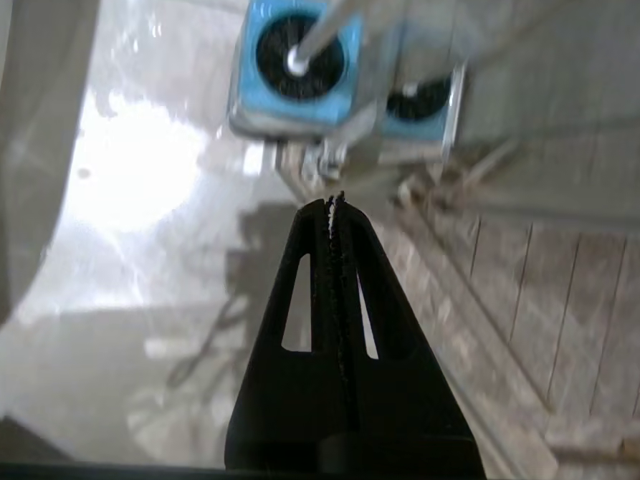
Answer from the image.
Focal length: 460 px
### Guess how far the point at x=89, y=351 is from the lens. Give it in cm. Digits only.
52.4

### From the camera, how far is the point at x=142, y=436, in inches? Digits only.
21.3

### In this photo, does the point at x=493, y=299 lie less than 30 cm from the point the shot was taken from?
No.

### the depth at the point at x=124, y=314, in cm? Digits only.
53.1

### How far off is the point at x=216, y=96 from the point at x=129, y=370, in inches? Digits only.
13.4

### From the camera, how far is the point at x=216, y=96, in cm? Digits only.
53.2

